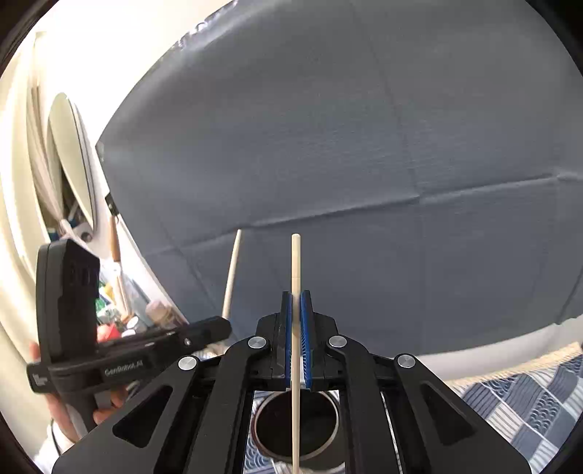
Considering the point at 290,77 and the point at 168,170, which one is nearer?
the point at 290,77

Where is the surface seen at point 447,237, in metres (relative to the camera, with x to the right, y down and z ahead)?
(0.177, -0.007, 0.208)

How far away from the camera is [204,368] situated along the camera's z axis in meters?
0.070

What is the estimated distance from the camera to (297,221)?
26.6cm

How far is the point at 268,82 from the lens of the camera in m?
0.192

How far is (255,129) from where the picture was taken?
22.6 centimetres

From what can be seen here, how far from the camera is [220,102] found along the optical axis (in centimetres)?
22.0

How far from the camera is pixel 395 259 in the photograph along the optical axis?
0.807ft

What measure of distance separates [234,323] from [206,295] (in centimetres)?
8.5

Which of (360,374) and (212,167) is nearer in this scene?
(360,374)

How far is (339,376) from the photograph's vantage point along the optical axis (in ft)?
0.218

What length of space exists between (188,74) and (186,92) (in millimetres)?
27

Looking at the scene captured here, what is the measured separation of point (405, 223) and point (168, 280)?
50.1 cm

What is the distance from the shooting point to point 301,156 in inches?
8.87

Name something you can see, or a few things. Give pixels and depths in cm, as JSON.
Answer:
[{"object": "dark round metal cup", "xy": [317, 425], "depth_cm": 20.1}]

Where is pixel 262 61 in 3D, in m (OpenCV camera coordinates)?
(-0.030, -0.193, 0.179)

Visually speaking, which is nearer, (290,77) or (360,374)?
(360,374)

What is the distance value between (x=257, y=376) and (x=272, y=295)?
29.0 centimetres
